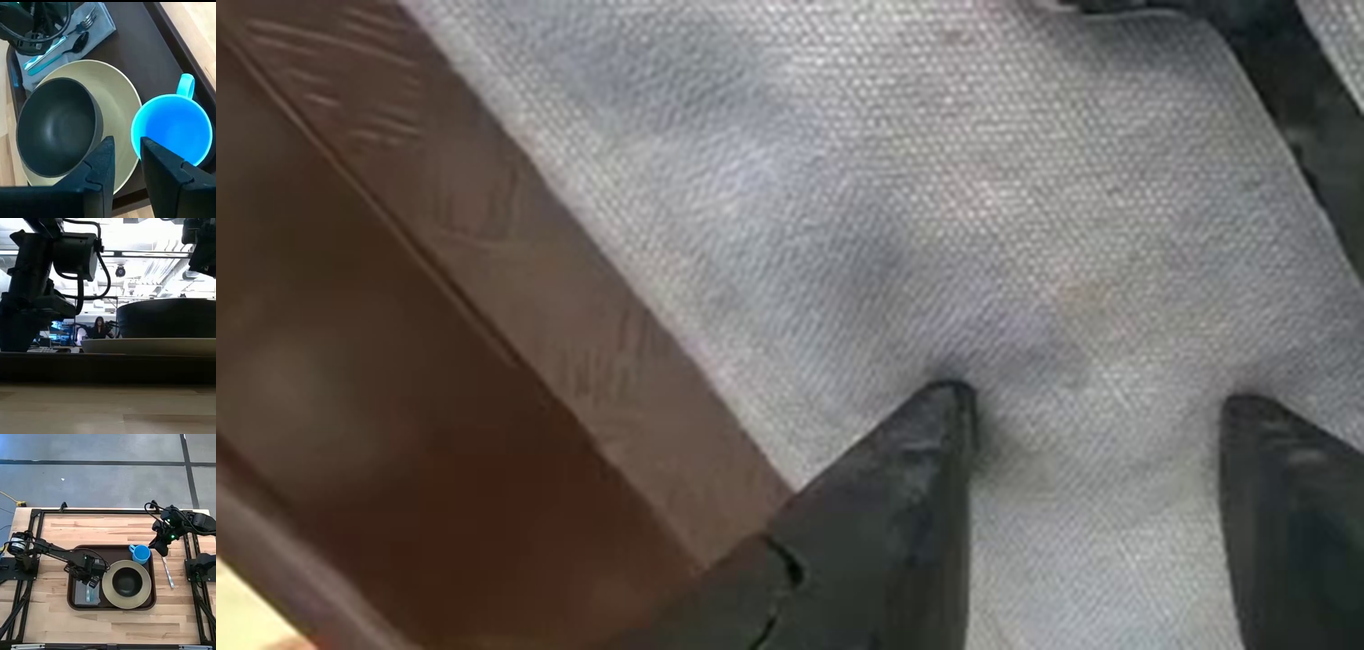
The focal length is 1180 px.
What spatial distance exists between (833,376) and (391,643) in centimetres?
5.2

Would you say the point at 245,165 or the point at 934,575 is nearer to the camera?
the point at 934,575

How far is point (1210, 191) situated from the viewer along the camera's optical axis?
0.091 metres

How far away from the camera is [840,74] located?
0.093m

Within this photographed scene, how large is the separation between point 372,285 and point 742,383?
0.113 feet

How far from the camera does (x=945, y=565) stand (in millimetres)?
90

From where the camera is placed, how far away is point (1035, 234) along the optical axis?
3.81 inches

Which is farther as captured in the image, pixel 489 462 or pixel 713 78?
pixel 489 462

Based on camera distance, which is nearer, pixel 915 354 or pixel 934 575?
pixel 934 575

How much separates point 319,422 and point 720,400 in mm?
36

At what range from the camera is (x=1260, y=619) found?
93 millimetres

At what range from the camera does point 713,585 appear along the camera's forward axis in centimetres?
7.1

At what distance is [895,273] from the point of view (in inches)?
4.02

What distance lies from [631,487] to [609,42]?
4.7 centimetres

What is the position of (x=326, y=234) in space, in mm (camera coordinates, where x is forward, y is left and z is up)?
(112, 40, 8)

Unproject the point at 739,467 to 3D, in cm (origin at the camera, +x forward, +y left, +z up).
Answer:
(11.8, 0.4, -1.4)

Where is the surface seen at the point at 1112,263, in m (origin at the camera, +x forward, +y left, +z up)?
(0.097, -0.027, 0.005)

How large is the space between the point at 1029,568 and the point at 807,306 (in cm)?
3.5

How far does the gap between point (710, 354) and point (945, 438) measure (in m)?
0.026

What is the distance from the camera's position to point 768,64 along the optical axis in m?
0.094

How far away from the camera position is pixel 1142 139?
0.296ft
